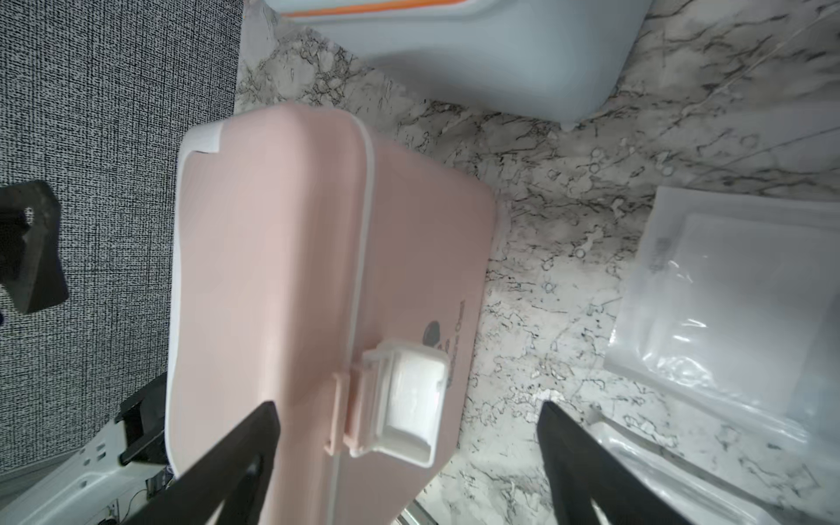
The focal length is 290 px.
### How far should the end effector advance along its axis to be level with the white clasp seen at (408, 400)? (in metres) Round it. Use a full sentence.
The fingertips would draw even with the white clasp seen at (408, 400) after a forward move of 0.02m.

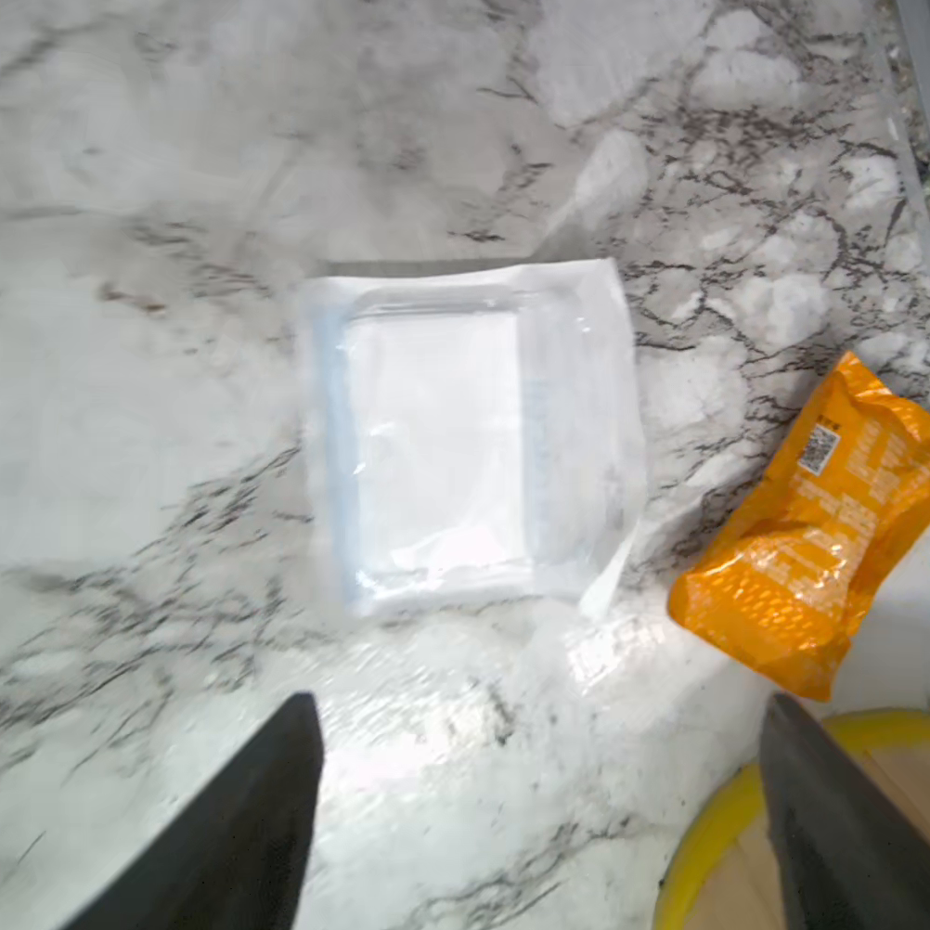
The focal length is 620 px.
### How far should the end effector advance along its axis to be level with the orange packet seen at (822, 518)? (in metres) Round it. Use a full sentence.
The fingertips would draw even with the orange packet seen at (822, 518) after a forward move of 0.09m.

